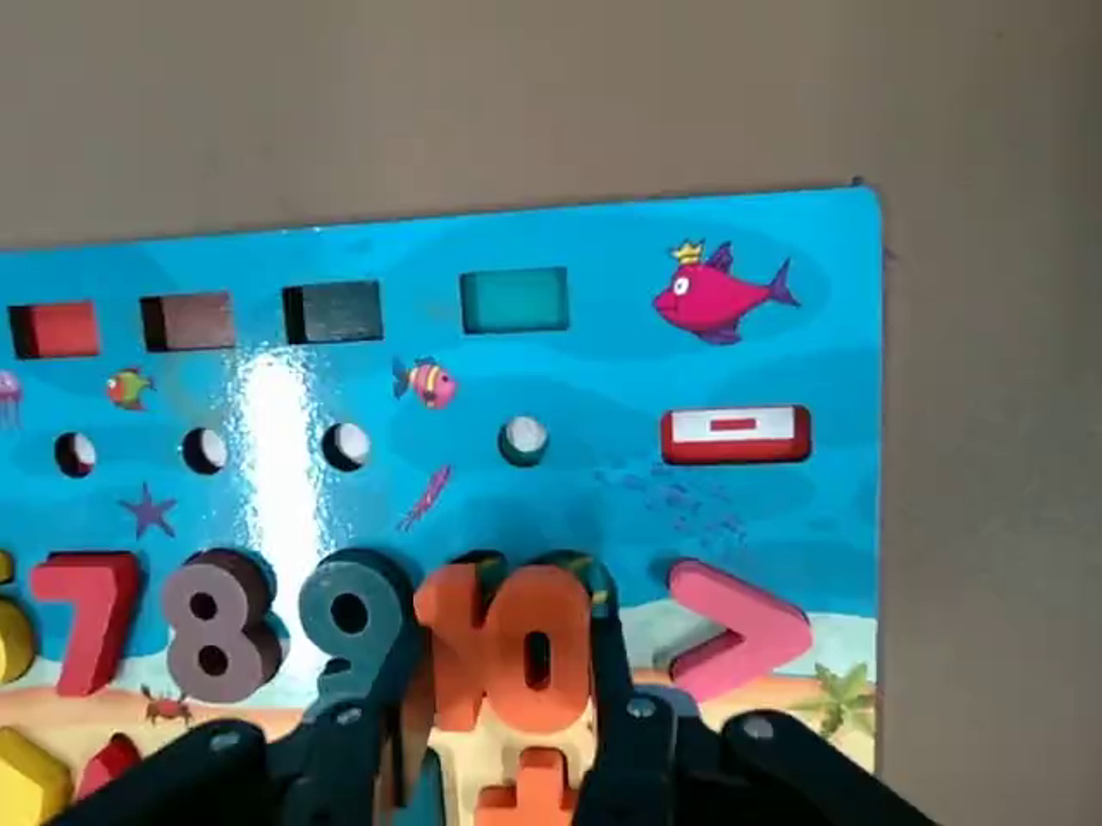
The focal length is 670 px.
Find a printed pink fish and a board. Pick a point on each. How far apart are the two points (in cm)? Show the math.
Printed pink fish: at (426, 377), depth ≈ 16.0 cm
Board: at (632, 386), depth ≈ 15.4 cm
Difference across the image ≈ 4.9 cm
Depth difference = 16.0 - 15.4 = 0.6 cm
Total distance = √(difference across the image² + depth difference²) = √(4.9² + 0.6²) = 4.9 cm
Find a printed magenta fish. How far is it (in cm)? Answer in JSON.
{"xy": [706, 302], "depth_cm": 14.9}
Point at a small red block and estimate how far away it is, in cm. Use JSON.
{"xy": [116, 756], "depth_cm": 18.7}
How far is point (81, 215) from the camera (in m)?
0.172
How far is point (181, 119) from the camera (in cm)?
16.4
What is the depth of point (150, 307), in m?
0.169
